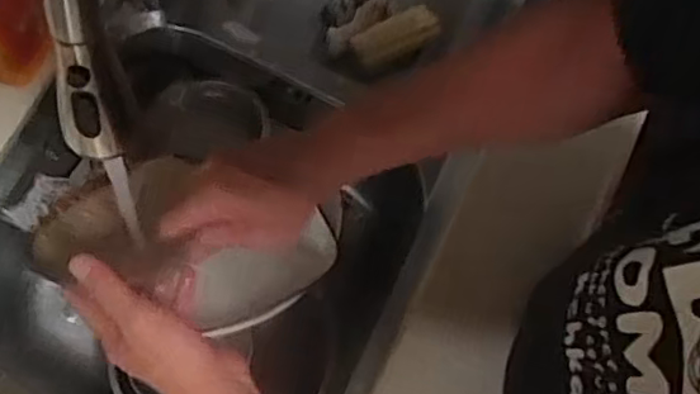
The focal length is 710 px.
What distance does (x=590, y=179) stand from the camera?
2.311 feet

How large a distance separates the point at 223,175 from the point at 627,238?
256 mm

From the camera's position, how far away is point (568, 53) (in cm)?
47.0

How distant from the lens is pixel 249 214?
1.625ft

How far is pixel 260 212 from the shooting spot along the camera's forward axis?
1.626ft

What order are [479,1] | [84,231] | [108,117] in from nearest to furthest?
1. [108,117]
2. [84,231]
3. [479,1]

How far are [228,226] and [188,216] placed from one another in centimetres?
3.0

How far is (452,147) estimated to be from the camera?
1.638 ft

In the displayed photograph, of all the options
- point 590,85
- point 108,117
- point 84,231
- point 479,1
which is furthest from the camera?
point 479,1

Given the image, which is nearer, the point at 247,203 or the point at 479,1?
the point at 247,203

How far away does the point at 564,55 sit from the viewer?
0.47m

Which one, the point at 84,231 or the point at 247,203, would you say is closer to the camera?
the point at 247,203

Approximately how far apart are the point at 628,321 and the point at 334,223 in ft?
1.19

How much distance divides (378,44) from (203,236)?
0.45 m

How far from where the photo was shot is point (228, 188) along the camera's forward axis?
480 millimetres

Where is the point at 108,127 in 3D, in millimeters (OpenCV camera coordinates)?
(-137, -40, 381)

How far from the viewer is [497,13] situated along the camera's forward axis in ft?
3.00

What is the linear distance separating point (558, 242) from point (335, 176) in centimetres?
28.4

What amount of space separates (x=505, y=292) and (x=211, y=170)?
32.8cm

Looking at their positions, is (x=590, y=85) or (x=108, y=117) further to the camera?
(x=590, y=85)

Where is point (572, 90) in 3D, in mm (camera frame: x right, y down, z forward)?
(138, -70, 478)

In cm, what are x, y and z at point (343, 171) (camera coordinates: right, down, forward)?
(-0.8, -1.9, 50.8)

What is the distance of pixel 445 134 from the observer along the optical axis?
49.6 centimetres
